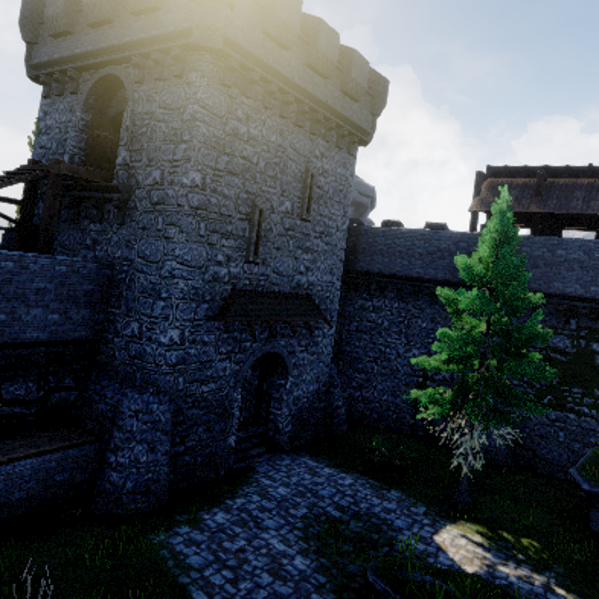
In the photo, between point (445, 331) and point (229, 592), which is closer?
point (229, 592)

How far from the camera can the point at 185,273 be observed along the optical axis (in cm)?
1566

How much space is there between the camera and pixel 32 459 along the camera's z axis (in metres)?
14.2

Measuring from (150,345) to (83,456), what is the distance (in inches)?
141

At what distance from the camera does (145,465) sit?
1486cm

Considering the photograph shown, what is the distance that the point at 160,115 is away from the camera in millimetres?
16072

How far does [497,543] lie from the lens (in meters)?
14.4

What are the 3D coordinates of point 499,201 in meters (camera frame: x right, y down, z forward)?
(6.94, -3.40, 16.06)

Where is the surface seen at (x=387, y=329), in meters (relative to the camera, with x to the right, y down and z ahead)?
(4.92, 1.58, 26.46)

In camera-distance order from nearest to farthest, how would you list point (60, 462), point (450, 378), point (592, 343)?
point (60, 462) < point (592, 343) < point (450, 378)

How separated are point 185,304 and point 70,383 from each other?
16.1 feet

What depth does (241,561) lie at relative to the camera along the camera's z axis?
12.6 m

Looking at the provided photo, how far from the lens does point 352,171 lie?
74.3 feet

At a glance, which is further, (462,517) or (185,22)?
(462,517)

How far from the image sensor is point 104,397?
53.6ft

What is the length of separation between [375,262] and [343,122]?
8333 millimetres

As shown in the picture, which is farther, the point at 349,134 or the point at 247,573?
the point at 349,134

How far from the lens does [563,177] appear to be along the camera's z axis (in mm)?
22690

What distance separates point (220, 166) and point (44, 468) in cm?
1005

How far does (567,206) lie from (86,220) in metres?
20.2

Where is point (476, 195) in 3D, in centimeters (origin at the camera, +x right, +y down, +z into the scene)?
(916, -537, 2399)

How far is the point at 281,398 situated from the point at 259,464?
9.32 ft

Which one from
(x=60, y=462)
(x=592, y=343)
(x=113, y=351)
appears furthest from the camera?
(x=592, y=343)
